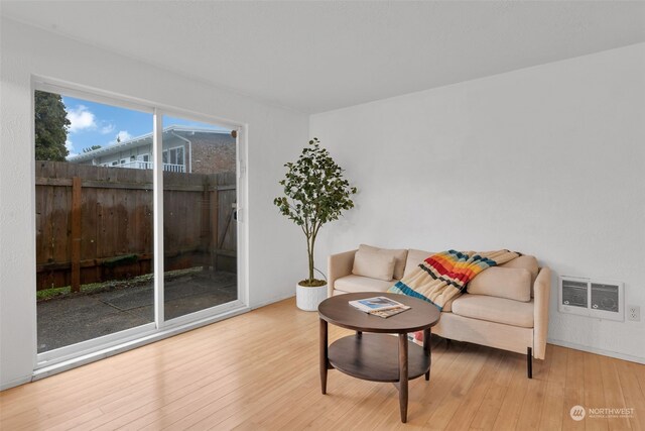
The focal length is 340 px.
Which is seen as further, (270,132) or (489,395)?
(270,132)

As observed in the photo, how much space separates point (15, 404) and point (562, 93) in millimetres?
4701

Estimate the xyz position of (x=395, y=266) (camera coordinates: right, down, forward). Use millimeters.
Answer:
(789, 555, 3721)

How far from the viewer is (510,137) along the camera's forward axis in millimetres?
3291

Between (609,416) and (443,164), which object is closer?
(609,416)

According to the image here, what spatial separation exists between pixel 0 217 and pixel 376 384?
278 centimetres

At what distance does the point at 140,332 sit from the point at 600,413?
3505mm

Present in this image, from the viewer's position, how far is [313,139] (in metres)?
4.55

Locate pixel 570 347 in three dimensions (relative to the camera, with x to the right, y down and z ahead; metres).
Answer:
(2.15, 1.14, 2.99)

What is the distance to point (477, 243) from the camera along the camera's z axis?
11.4 feet

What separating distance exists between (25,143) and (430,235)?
361 centimetres

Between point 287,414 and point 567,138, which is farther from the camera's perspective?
point 567,138

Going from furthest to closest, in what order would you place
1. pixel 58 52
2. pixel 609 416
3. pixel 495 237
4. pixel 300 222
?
pixel 300 222
pixel 495 237
pixel 58 52
pixel 609 416

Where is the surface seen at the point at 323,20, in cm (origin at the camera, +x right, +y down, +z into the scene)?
(0, -134, 238)

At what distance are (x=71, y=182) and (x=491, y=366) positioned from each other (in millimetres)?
3621

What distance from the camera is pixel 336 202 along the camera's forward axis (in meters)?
4.07

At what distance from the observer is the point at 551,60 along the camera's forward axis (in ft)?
9.93

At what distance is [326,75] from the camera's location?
11.0ft

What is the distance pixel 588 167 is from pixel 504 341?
166cm

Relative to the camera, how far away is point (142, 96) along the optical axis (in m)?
3.05

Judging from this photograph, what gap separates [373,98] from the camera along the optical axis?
408cm

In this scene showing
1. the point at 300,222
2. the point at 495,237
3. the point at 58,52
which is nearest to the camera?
the point at 58,52

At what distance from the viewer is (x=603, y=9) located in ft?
7.43
